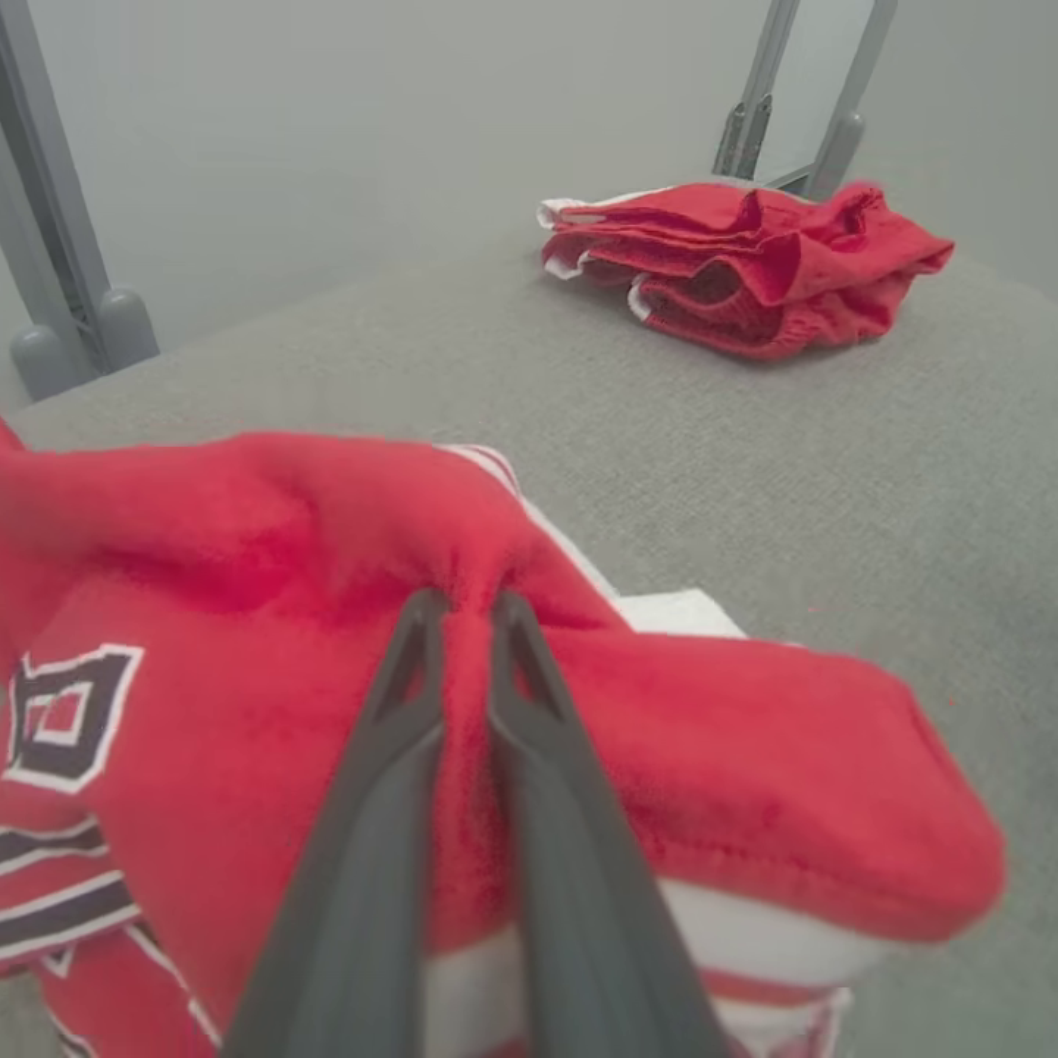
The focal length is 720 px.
Can you estimate how wide the red garment located at (763, 274) actually is?
Best guess: 71 millimetres.
distance from camera to the red garment located at (763, 274)?
Somewhere near 308 millimetres.
What is the longest measurement of the red garment located at (763, 274)?
close to 190 millimetres
